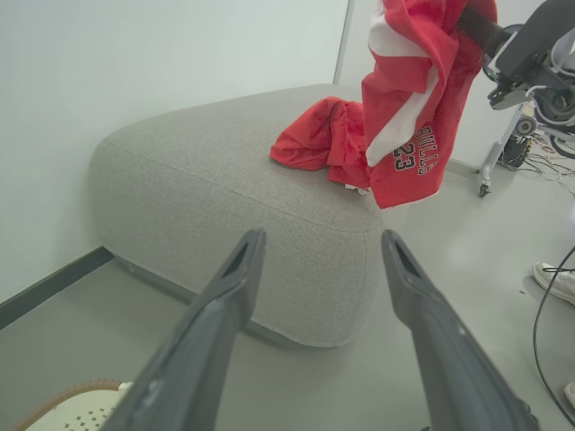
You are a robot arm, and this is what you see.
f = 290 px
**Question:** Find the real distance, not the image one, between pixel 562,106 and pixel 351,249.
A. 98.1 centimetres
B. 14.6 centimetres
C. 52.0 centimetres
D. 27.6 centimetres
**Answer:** D.

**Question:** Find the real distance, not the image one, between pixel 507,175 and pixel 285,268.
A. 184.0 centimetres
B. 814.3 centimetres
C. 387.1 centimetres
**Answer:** A.

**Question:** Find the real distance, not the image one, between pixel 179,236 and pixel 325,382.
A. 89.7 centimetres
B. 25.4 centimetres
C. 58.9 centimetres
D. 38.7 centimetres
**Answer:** D.

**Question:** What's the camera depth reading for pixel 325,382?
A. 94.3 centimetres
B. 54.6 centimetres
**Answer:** B.

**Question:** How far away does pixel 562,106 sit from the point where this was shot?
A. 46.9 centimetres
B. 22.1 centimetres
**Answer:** B.

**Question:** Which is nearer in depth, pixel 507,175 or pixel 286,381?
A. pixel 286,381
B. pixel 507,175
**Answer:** A.

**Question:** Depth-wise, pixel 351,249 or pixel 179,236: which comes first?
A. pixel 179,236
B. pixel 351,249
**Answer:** B.

